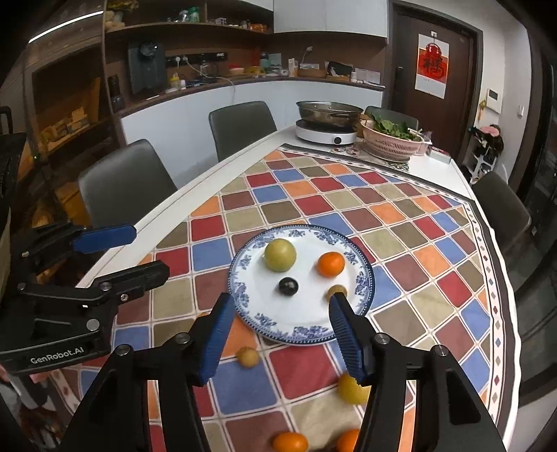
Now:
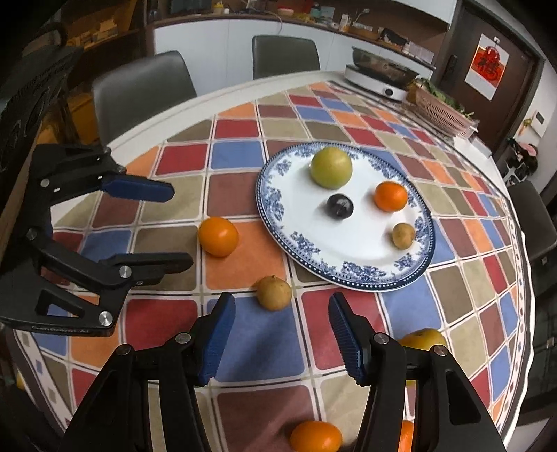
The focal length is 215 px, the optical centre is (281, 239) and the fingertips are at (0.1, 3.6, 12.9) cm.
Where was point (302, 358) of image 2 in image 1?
[274, 394]
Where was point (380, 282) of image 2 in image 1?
[322, 336]
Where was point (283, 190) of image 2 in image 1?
[247, 282]
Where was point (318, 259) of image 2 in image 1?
[275, 330]
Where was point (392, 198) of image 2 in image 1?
[330, 267]
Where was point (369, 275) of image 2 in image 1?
[314, 333]
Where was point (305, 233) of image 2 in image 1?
[265, 312]
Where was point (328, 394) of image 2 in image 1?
[297, 415]
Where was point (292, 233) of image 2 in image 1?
[256, 315]
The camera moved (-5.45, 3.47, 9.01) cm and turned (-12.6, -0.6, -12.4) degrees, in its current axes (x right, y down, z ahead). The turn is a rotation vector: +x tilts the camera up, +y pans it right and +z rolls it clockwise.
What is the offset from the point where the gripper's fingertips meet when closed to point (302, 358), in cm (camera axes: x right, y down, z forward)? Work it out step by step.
Match in image 1: (274, 394)
Lens distortion: too large to triangulate
Estimated depth ≈ 14.5 cm
Right of the camera ≈ 1.6 cm
Down from the camera ≈ 9.0 cm
From the fingertips = (right, down, depth) - fingertips = (1.6, 9.0, 14.5) - (0.1, 3.6, 12.9) = (1.5, 5.4, 1.6) cm
Is that point where the fingertips would close? no
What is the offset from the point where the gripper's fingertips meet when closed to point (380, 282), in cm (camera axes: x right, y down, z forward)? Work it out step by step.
Match in image 1: (322, 336)
Lens distortion: too large to triangulate
Estimated depth ≈ 17.3 cm
Right of the camera ≈ 8.7 cm
Down from the camera ≈ 3.7 cm
From the fingertips = (right, down, depth) - fingertips = (8.7, 3.7, 17.3) - (0.1, 3.6, 12.9) = (8.6, 0.1, 4.4) cm
Is that point where the fingertips would close? no
